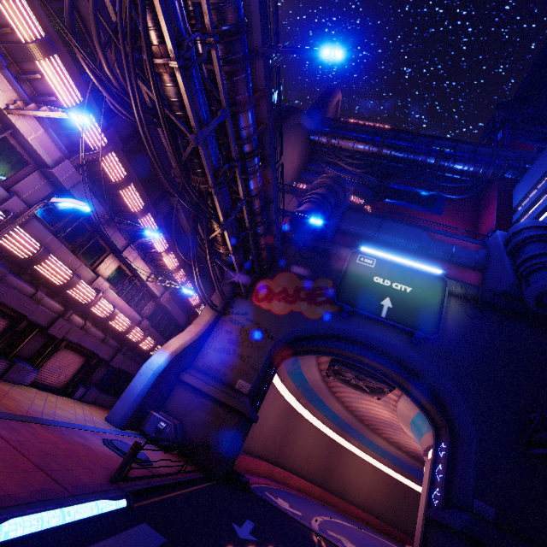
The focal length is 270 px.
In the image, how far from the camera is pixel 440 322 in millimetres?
19188

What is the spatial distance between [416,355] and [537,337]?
8538mm

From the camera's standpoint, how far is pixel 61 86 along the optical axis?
928 centimetres

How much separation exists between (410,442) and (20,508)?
47.6 metres

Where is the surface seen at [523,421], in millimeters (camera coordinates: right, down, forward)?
(14796, 8777, 16188)

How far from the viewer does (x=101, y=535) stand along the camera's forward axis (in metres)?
5.53

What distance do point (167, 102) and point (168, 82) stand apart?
922mm

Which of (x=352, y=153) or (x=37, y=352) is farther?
(x=352, y=153)

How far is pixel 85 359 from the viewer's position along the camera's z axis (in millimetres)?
15289

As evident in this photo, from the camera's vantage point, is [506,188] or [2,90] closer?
[2,90]

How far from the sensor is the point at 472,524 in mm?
13555

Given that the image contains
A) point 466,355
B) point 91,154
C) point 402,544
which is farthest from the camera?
point 402,544

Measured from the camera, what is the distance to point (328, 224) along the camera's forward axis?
23.4 metres

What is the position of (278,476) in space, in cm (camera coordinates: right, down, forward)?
(53, 2293, 3089)

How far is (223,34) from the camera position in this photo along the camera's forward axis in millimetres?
10141

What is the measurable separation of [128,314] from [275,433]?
892 inches

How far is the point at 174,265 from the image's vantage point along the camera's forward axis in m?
18.0

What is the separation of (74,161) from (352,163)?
143 ft

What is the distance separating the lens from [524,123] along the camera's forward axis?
53469mm

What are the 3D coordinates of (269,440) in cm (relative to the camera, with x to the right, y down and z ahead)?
(-41, 1799, 2945)

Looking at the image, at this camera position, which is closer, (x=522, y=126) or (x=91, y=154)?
(x=91, y=154)

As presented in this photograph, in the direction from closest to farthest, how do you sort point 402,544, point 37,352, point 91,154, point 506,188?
point 91,154
point 37,352
point 506,188
point 402,544

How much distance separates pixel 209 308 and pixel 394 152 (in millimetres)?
36769
